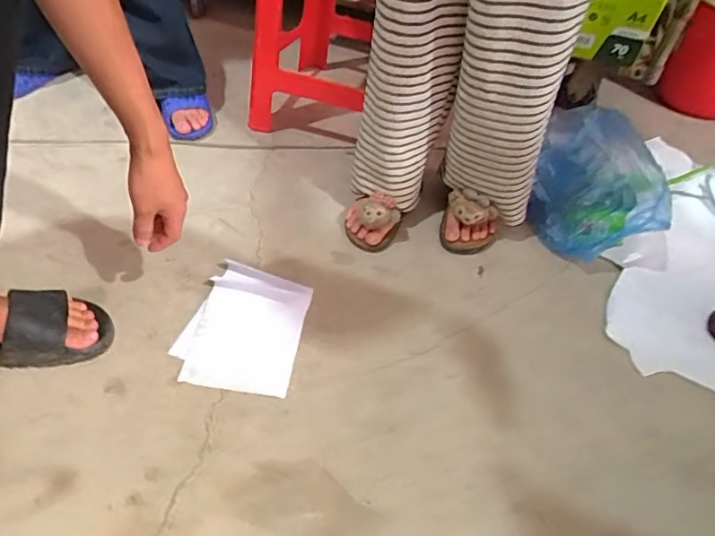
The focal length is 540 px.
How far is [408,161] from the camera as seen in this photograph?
85.1 cm

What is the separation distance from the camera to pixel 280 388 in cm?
69.1

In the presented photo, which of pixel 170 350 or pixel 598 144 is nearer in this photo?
pixel 170 350

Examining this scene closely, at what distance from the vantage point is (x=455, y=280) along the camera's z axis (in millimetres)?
844

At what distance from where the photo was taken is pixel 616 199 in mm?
839

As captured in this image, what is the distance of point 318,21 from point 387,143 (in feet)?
1.63

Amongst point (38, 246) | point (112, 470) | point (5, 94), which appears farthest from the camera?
point (38, 246)

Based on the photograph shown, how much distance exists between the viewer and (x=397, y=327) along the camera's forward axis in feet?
2.48

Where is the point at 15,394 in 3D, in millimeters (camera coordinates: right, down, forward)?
(-431, 160, 644)

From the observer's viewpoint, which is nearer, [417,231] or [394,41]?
[394,41]

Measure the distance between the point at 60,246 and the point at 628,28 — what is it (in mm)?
1019

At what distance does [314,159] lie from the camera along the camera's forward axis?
3.434 ft

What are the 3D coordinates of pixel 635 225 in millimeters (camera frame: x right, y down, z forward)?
(418, -63, 844)

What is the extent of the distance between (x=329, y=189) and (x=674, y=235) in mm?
593

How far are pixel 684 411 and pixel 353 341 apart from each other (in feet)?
1.49

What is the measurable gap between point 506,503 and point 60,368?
581 mm

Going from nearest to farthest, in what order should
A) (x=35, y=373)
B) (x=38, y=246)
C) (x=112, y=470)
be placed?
(x=112, y=470) < (x=35, y=373) < (x=38, y=246)

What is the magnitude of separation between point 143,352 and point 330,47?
0.86m

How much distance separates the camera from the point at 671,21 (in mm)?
994

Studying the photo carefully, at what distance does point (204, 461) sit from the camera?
612 mm

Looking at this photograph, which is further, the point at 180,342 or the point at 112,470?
the point at 180,342

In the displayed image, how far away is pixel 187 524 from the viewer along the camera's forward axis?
1.843 ft

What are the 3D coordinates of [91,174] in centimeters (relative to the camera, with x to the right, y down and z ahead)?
(-48.3, -16.9, 95.8)
